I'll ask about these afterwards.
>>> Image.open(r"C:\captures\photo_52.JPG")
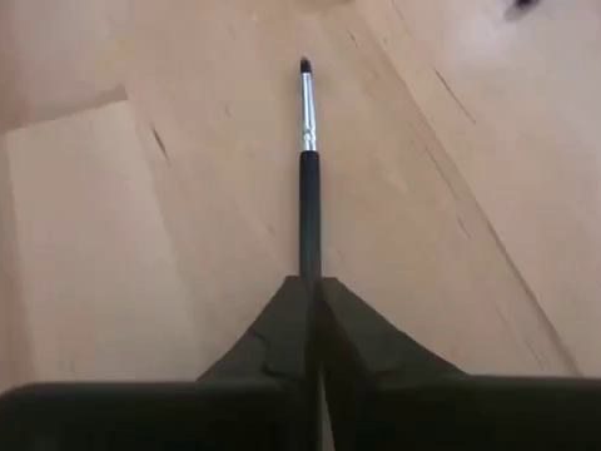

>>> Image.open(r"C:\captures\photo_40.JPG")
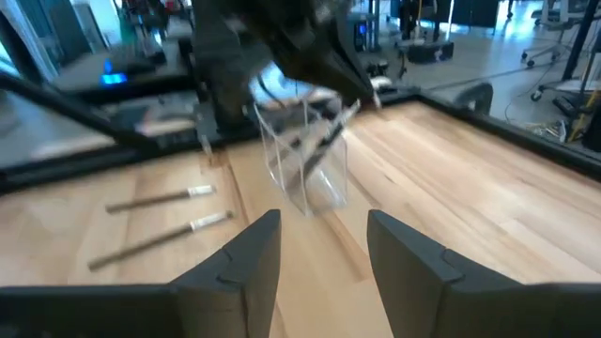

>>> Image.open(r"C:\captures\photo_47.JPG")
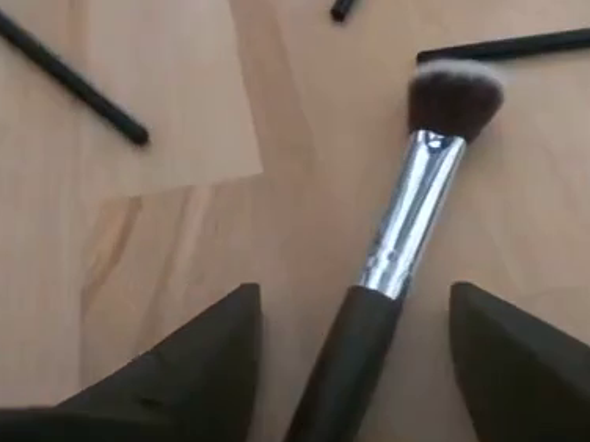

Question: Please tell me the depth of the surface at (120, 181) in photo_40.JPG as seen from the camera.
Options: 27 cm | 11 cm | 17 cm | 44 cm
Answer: 44 cm

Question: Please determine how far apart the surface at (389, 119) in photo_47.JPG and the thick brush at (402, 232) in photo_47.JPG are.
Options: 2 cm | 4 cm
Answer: 4 cm

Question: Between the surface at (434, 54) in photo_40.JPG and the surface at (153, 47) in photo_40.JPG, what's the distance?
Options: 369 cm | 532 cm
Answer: 369 cm

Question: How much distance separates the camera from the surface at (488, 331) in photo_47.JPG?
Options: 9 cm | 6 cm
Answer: 9 cm

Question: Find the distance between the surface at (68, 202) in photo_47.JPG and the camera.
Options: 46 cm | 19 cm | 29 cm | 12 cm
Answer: 12 cm

